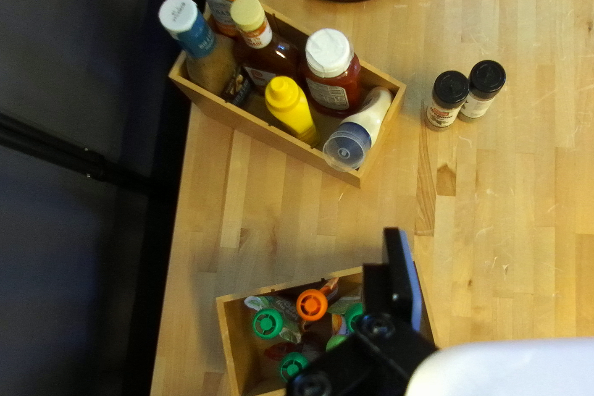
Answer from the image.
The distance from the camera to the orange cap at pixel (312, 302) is 18 inches.
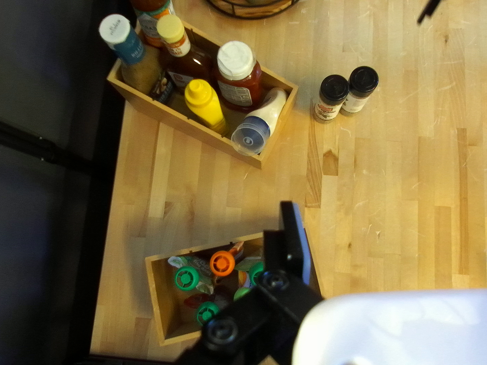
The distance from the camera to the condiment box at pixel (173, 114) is 22 inches.
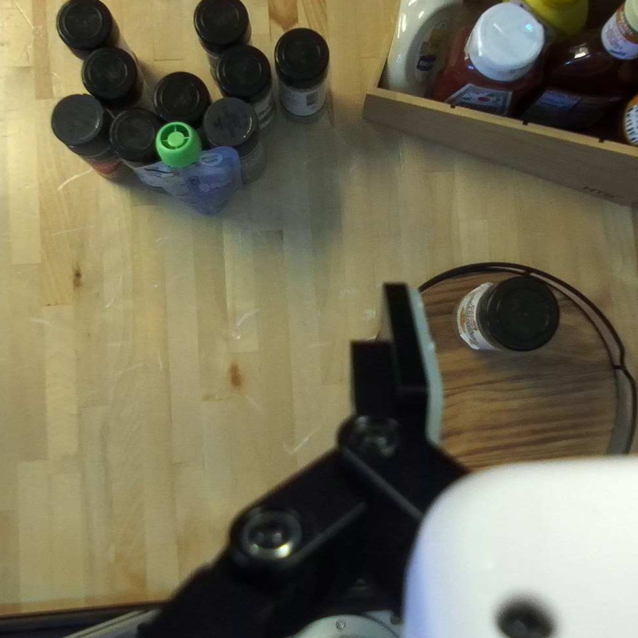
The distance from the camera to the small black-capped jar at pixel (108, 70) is 21 inches.
